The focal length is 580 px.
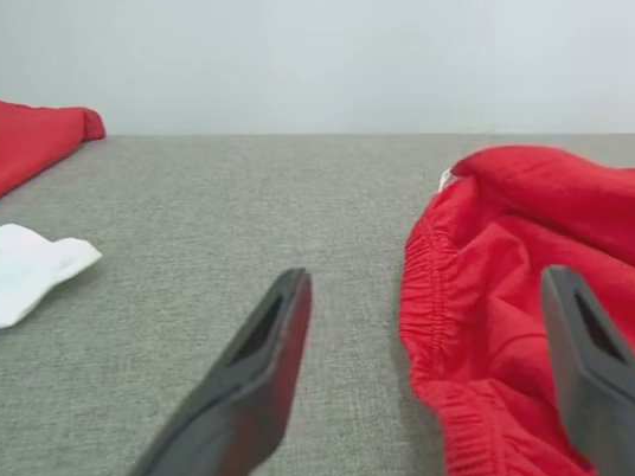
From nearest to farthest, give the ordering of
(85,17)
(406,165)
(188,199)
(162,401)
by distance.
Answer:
(162,401) < (188,199) < (406,165) < (85,17)

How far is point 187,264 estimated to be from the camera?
280 mm

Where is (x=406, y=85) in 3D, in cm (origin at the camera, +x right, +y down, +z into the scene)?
(9.3, -16.0, 60.0)

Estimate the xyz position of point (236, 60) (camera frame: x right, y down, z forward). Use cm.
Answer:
(-7.8, -17.2, 58.0)

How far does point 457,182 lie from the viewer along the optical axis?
26.6cm

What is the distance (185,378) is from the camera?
0.223 metres

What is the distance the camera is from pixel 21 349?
0.781 ft

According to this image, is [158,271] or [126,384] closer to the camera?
[126,384]

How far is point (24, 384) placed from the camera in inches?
8.84

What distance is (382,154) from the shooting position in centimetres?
39.8

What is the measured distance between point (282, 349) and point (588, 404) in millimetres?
46

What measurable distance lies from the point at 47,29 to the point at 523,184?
1.584 ft

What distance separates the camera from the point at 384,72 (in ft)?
1.944

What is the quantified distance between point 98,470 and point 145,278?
9.6cm

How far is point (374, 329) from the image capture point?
0.240 m

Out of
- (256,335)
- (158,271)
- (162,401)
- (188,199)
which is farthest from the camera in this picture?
(188,199)

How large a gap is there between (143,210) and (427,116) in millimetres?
376

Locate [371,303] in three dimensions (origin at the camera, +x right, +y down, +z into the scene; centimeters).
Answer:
(2.3, 2.9, 25.2)

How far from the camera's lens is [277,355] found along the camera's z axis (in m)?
0.089

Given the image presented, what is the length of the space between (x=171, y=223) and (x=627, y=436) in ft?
0.896

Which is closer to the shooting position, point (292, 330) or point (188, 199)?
point (292, 330)

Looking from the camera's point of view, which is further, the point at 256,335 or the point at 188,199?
the point at 188,199

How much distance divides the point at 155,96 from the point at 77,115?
18.0 centimetres
